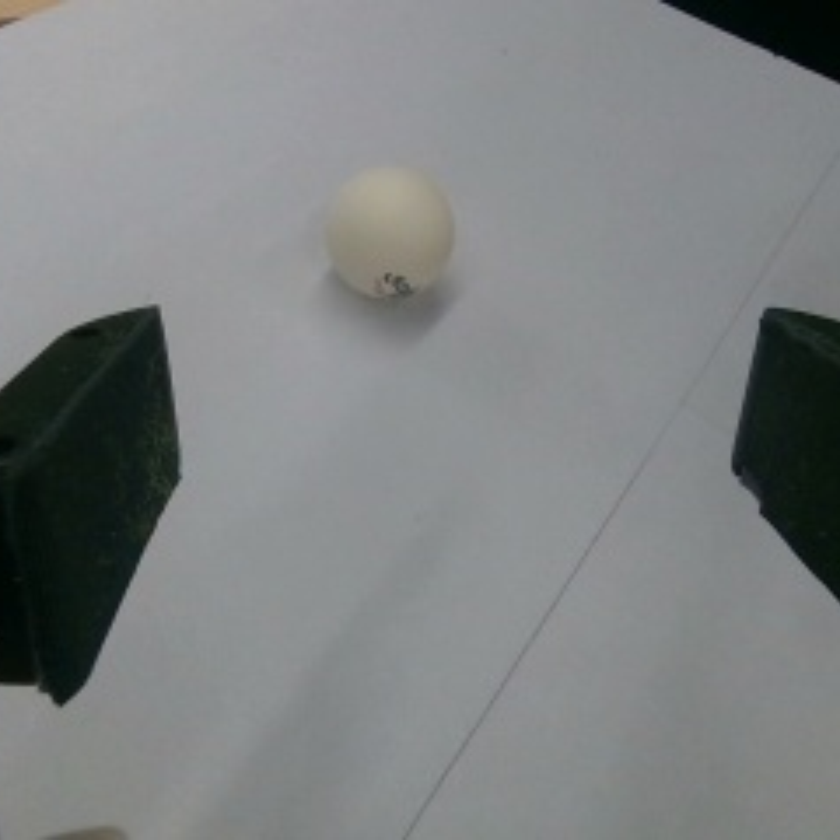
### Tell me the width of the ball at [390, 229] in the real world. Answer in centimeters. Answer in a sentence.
The real-world width of the ball at [390, 229] is close to 3.8 centimeters.

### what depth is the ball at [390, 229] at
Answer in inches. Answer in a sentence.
Along the camera's viewing axis, the ball at [390, 229] is 8.6 inches out.

